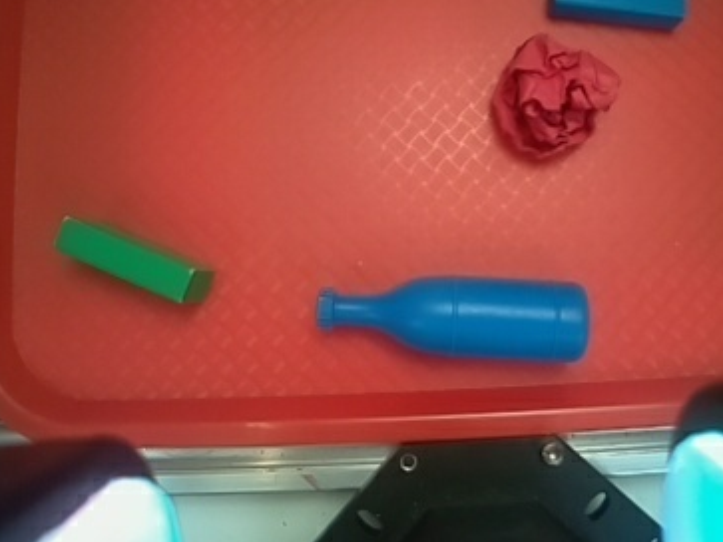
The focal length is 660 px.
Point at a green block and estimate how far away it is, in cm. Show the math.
Location: (132, 260)
Edge pixels: (61, 230), (205, 292)
Size in pixels = √((205 − 61)² + (292 − 230)²) = 157 px
Physical size ≈ 6.8 cm
Distance from the camera = focal length × physical size / size in pixels = 660 × 6.8 / 157 = 28.6 cm
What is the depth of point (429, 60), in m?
0.309
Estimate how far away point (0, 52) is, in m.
0.298
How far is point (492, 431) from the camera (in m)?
0.278
